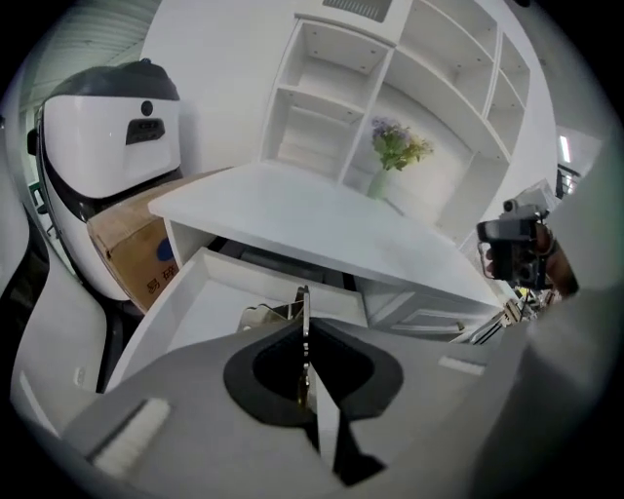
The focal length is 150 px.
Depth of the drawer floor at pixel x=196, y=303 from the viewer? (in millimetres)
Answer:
251
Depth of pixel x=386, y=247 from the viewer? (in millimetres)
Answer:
249
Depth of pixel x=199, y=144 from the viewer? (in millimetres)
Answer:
570
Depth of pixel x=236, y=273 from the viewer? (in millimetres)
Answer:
278
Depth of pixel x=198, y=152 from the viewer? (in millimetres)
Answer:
593
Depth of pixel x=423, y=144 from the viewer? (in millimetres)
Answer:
425
